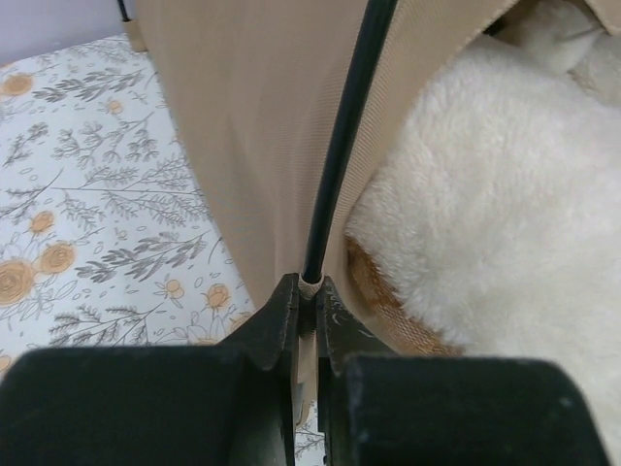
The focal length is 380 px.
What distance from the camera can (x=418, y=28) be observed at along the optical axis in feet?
0.35

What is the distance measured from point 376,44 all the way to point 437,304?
0.09m

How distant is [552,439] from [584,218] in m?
0.14

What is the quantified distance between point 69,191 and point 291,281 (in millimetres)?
304

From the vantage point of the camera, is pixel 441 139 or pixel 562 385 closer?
pixel 562 385

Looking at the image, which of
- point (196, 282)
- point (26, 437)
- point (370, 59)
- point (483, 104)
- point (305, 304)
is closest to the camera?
point (26, 437)

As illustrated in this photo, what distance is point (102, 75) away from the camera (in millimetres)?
390

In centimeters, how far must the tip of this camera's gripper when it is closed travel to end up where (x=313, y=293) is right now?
2.6

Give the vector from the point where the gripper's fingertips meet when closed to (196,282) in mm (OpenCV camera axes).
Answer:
(-94, 19, 166)

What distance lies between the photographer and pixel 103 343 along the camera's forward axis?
0.973ft

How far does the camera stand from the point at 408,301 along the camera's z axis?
143 millimetres

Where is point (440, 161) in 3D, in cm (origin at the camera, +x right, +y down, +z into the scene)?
(4.7, -2.8, 13.9)

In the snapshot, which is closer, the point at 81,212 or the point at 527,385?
the point at 527,385

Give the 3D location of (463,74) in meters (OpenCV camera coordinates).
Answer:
(0.058, -0.063, 0.145)

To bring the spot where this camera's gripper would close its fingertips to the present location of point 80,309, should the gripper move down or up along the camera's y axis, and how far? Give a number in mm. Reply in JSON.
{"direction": "down", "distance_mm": 40}

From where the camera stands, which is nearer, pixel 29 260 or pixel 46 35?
pixel 29 260

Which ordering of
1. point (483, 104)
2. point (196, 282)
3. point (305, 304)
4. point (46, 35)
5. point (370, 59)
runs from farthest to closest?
1. point (46, 35)
2. point (196, 282)
3. point (483, 104)
4. point (305, 304)
5. point (370, 59)

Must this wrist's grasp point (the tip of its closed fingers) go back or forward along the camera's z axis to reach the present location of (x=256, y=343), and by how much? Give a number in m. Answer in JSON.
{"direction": "back", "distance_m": 0.066}

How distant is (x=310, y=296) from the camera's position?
0.12 m

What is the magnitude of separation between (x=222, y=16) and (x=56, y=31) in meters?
0.29

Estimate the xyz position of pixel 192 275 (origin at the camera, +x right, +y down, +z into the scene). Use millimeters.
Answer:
(-100, 33, 318)

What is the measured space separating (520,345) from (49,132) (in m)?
0.42

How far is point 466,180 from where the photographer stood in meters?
0.14

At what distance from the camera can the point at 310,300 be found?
12.4 centimetres

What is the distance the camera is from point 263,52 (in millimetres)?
176

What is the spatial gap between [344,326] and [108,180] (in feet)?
1.08

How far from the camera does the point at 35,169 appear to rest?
350 millimetres
